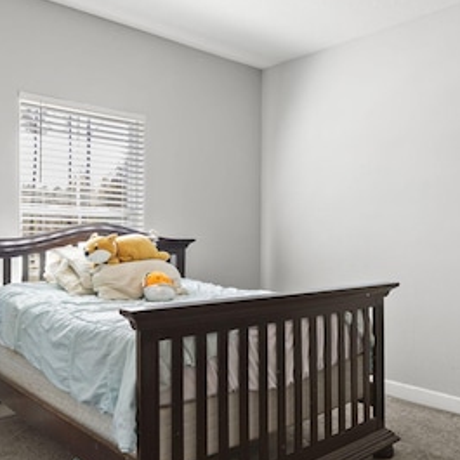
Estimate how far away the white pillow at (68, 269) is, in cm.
292.4
